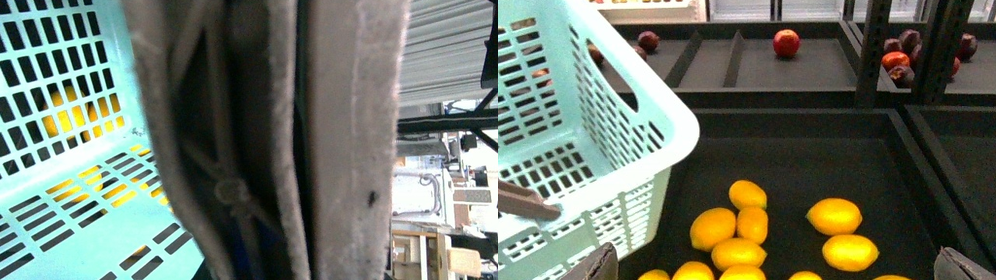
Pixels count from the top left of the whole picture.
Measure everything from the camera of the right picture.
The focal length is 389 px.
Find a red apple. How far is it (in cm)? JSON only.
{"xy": [785, 43], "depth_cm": 134.3}
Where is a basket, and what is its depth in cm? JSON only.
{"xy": [549, 159], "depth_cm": 49.0}
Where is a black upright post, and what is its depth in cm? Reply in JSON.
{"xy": [877, 13], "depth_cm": 82.2}
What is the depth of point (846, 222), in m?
0.646
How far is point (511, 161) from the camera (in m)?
0.479
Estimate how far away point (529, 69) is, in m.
0.434
